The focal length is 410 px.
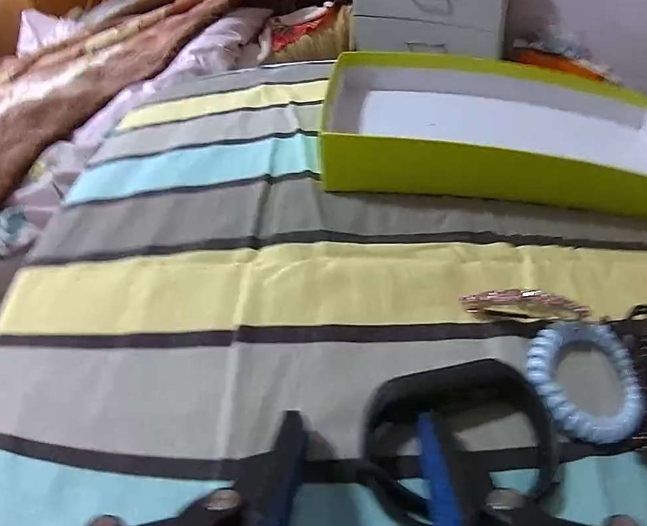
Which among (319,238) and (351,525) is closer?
(351,525)

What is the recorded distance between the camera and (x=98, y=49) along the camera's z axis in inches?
35.08

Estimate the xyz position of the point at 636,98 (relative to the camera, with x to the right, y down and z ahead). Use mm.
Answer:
(267, -159, 261)

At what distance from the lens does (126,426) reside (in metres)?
0.128

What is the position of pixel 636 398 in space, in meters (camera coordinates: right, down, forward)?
(0.113, 0.046, 0.109)

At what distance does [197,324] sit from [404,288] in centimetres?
8.5

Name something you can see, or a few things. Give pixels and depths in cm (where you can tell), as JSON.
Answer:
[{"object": "black wristband", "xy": [458, 389], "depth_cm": 11.7}, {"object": "blue coil tie", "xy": [585, 385]}]

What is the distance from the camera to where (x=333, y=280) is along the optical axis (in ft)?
0.549

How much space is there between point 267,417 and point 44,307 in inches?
5.34

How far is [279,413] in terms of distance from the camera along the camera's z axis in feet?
0.420

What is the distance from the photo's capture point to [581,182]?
0.182 metres

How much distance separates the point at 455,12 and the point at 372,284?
947 mm

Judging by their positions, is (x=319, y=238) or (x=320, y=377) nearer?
(x=320, y=377)

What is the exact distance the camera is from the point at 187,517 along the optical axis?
0.067 metres

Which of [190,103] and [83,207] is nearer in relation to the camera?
[83,207]

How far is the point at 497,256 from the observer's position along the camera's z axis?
0.171m

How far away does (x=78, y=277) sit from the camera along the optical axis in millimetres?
184

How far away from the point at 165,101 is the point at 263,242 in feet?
0.796
